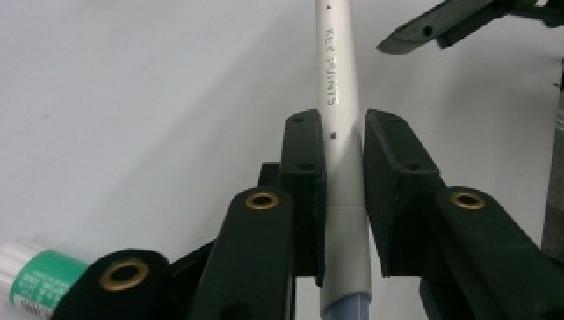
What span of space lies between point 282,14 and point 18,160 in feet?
0.67

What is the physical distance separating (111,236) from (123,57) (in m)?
0.13

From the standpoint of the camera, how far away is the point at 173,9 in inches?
11.73

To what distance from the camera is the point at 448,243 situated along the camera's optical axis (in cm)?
6.4

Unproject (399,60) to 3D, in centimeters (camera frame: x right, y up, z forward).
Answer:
(9.1, 7.7, 28.8)

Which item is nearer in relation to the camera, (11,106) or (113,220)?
(113,220)

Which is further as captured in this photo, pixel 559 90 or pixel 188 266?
pixel 559 90

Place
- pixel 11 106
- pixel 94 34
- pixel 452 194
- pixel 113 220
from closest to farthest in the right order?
pixel 452 194, pixel 113 220, pixel 11 106, pixel 94 34

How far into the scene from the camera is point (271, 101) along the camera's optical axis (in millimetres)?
254

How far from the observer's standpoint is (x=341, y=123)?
0.322 ft

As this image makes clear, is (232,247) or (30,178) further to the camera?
(30,178)

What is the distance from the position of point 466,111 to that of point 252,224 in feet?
0.80

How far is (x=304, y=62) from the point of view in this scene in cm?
27.8

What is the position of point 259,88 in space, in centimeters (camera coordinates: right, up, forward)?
(-1.5, 4.8, 26.0)

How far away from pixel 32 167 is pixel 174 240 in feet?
0.29

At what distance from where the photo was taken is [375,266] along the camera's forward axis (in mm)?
195

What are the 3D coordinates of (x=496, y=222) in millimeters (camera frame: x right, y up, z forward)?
(37, -11, 63)

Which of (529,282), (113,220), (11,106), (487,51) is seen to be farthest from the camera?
(487,51)

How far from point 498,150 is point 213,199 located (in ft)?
0.62

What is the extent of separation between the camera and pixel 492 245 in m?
0.06

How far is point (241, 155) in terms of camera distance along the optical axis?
229mm

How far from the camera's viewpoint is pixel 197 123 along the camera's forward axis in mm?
239
